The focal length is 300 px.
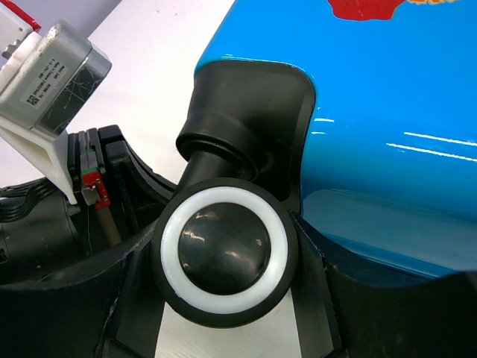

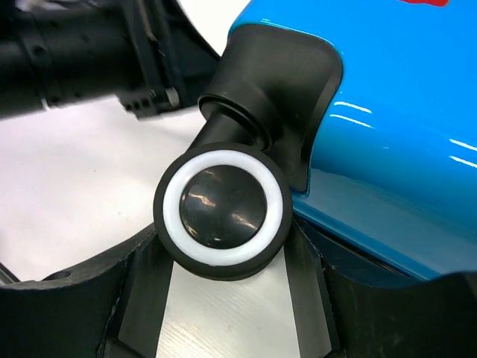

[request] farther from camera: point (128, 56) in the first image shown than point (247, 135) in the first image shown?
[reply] Yes
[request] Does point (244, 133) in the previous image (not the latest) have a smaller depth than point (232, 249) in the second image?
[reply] No
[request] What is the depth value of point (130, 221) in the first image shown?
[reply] 6.8 in
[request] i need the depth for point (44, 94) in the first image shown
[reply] 5.1 in
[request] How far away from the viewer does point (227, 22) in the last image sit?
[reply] 18.6 in
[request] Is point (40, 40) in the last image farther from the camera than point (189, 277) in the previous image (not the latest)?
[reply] Yes
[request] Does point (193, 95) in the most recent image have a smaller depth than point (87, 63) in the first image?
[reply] No
